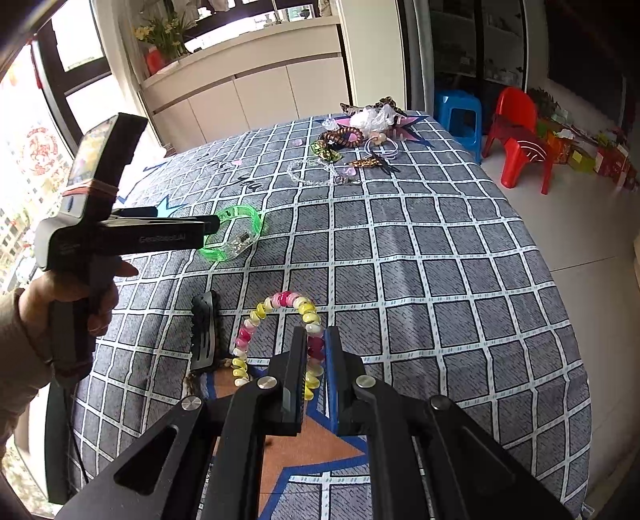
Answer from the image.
For the surface at (143, 393) versus the surface at (489, 352), the deeper object is the surface at (143, 393).
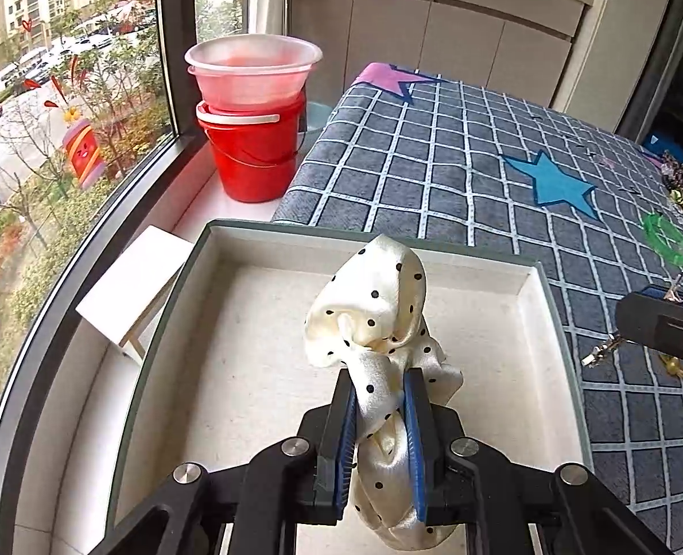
For the surface at (282, 150) versus the surface at (513, 237), the deeper object is the surface at (282, 150).
